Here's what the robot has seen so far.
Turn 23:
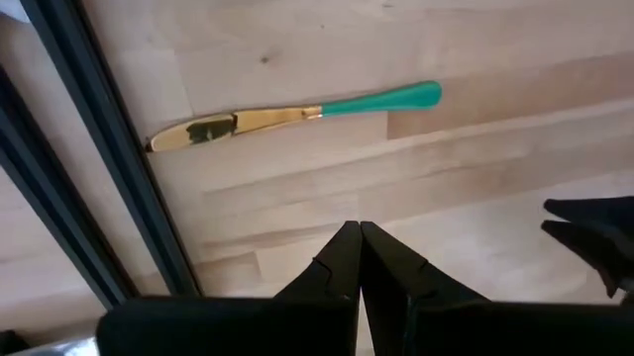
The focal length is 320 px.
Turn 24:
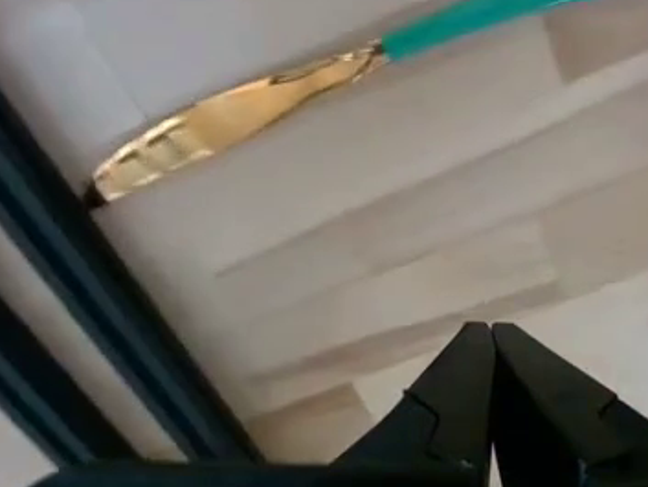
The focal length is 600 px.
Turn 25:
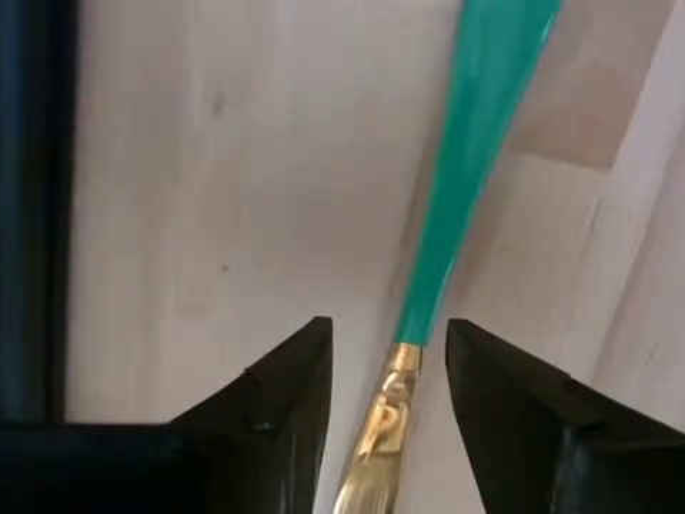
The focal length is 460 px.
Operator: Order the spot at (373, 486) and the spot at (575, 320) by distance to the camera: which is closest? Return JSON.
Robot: {"result": "spot at (575, 320)"}
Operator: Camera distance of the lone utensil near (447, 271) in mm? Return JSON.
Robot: {"result_mm": 129}
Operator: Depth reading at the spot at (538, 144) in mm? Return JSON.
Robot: {"result_mm": 120}
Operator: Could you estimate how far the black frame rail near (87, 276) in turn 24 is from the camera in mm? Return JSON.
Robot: {"result_mm": 245}
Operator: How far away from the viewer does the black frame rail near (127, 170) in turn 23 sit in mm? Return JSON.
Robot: {"result_mm": 222}
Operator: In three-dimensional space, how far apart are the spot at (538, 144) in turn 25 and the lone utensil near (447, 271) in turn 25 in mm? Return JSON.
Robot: {"result_mm": 40}
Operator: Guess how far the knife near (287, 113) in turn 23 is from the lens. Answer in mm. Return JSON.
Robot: {"result_mm": 242}
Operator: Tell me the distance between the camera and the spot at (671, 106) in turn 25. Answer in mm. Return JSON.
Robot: {"result_mm": 114}
